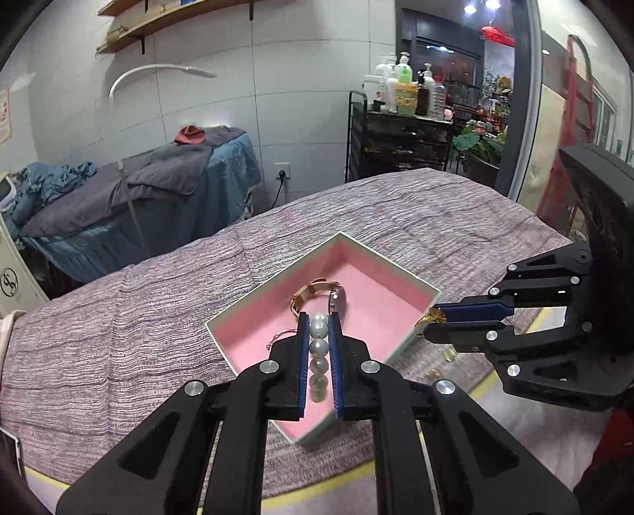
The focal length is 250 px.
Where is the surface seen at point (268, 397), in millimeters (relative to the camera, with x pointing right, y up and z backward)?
(-16, -45, -69)

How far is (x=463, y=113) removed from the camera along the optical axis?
3.382 m

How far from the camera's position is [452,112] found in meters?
3.366

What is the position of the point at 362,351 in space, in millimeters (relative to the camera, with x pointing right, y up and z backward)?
(18, -38, -93)

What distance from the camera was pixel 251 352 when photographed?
252 millimetres

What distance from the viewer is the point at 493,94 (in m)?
2.855

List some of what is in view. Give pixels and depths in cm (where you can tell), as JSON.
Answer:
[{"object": "bottle rack", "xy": [401, 130], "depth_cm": 75.1}, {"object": "pearl bracelet", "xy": [318, 349]}, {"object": "rose-gold watch", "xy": [318, 296], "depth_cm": 30.1}]

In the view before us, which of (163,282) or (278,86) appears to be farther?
(278,86)

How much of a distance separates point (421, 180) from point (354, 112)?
2.254 feet

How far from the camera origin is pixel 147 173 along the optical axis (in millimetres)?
633

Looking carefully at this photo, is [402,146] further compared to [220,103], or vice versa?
[220,103]

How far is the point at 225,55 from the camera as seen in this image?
0.890 meters

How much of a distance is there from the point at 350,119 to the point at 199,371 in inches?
50.39

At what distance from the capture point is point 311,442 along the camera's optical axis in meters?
0.177

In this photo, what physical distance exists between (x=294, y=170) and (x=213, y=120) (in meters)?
0.565

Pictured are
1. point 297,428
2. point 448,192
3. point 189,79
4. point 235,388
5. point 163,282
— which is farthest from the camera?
point 189,79

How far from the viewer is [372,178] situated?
0.533 meters

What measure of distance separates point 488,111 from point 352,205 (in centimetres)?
490.2
